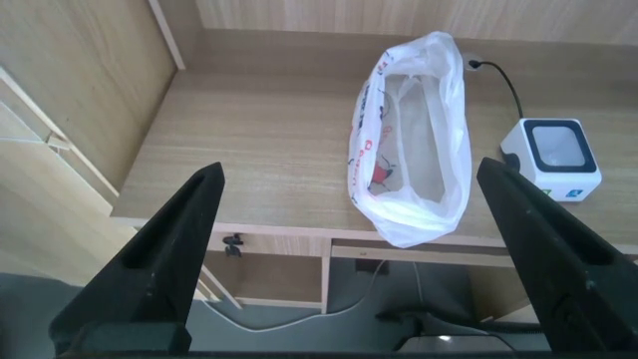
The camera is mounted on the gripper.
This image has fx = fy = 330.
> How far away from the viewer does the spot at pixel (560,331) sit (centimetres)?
Around 8.3 cm
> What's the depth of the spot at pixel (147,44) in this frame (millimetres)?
Around 556 mm
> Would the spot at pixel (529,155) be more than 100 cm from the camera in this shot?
No
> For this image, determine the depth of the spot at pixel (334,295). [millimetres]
Around 1113 mm
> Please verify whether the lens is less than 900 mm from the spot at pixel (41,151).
Yes
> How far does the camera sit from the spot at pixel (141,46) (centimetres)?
Around 54.3 cm
